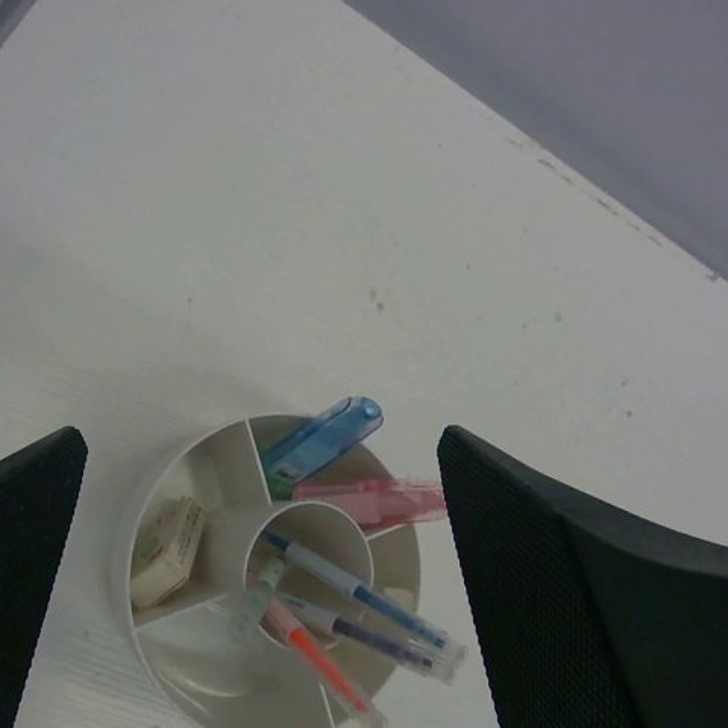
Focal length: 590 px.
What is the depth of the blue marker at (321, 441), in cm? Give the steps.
True size ≈ 2.6 cm
Edges: (308, 419), (334, 462)
Apparent size = √((334 − 308)² + (462 − 419)²) = 50 px
Distance from the camera = focal length × true size / apparent size = 590 × 2.6 / 50 = 30.7 cm
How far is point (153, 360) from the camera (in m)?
0.367
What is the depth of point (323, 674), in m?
0.231
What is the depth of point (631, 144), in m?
0.559
